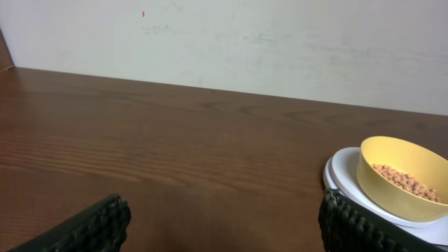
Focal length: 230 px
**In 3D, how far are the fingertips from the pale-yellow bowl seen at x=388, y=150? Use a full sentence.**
The straight-line distance between the gripper tips and the pale-yellow bowl seen at x=388, y=150 is 0.332 m.

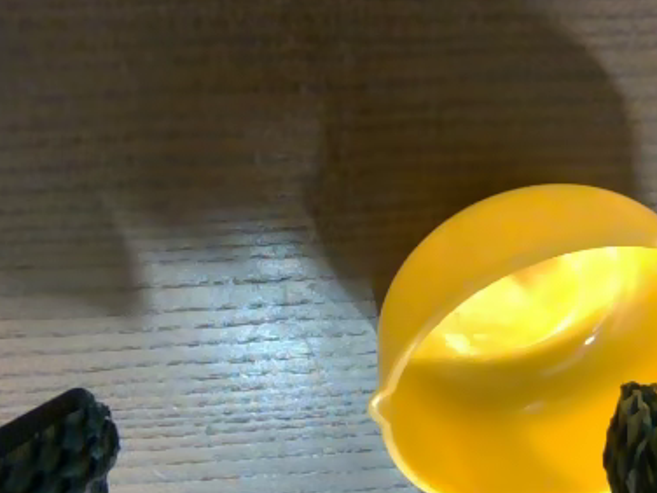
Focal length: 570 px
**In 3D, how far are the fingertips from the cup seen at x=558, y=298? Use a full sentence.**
The straight-line distance between the gripper tips and the cup seen at x=558, y=298 is 0.053 m.

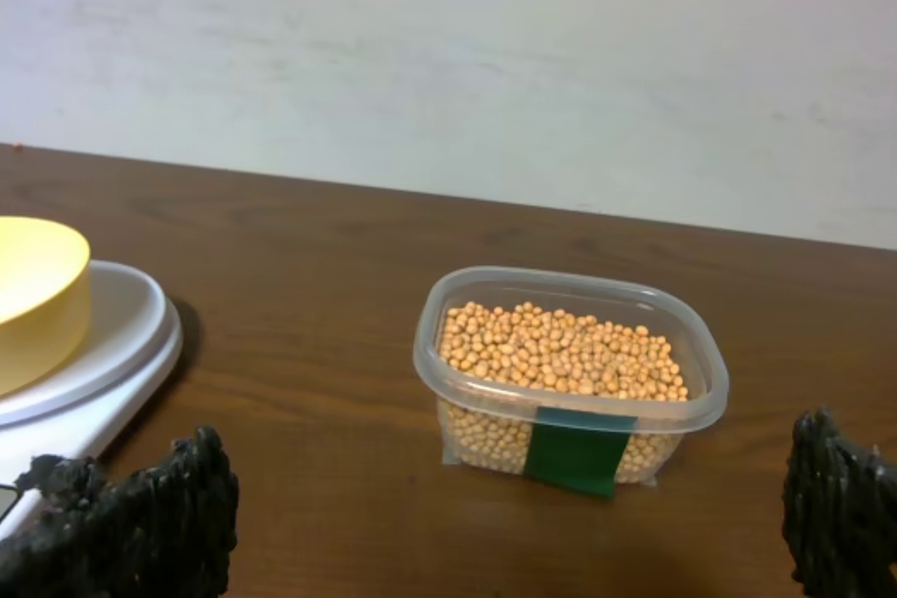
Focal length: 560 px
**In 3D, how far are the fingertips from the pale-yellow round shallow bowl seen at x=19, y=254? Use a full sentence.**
The straight-line distance between the gripper tips and the pale-yellow round shallow bowl seen at x=19, y=254 is 0.336 m.

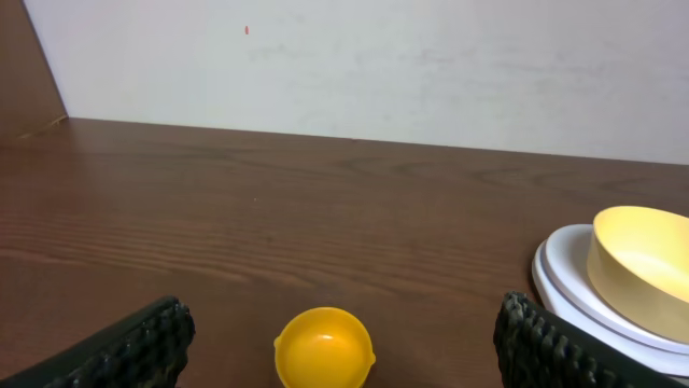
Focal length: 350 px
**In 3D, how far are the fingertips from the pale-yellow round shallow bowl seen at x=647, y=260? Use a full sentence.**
The straight-line distance between the gripper tips and the pale-yellow round shallow bowl seen at x=647, y=260 is 0.331 m.

